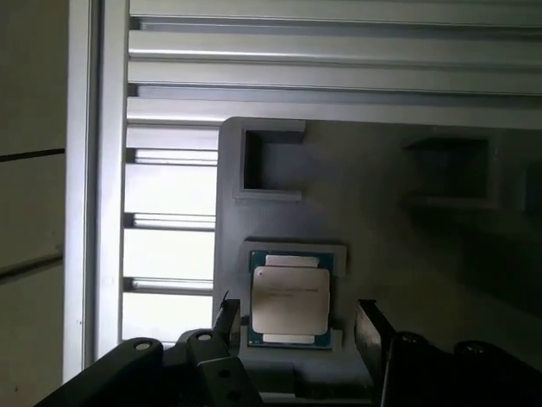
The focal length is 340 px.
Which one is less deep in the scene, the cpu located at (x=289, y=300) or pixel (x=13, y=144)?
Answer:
the cpu located at (x=289, y=300)
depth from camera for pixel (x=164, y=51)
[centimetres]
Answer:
21 centimeters
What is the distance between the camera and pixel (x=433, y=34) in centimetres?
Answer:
20 centimeters
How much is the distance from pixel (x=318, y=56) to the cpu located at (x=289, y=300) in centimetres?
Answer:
14 centimeters
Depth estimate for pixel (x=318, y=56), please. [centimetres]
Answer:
20 centimeters
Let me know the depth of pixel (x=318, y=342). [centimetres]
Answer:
19 centimeters
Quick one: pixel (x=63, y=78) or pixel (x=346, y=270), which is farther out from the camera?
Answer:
pixel (x=63, y=78)
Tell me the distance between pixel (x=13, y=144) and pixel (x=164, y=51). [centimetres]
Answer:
109 centimeters
